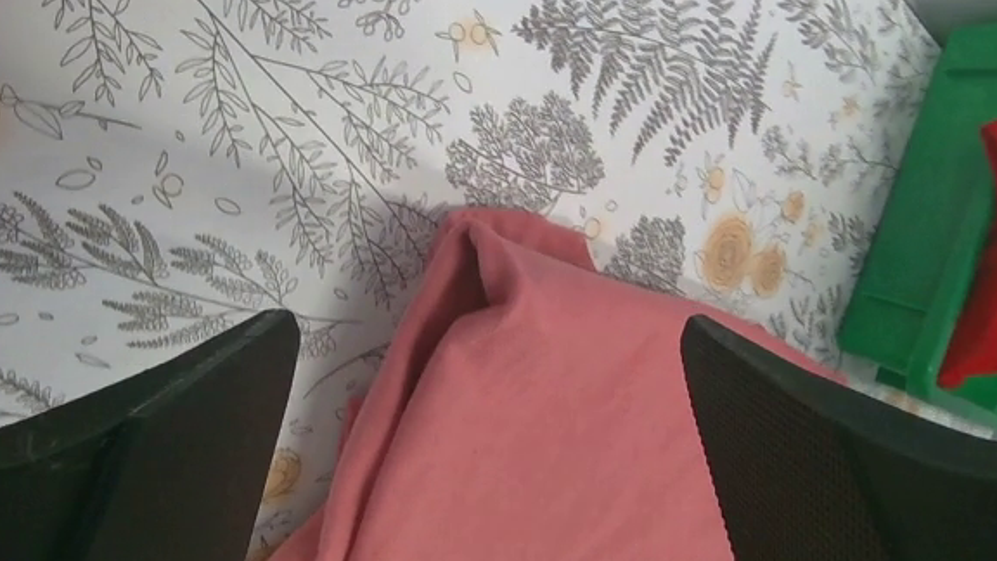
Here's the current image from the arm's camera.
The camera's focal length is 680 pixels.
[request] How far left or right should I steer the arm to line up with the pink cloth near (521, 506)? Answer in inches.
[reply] 0.5 inches to the right
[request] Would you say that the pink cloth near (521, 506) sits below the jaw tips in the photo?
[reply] yes
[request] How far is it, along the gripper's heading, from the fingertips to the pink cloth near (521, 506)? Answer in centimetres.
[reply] 0.5 centimetres
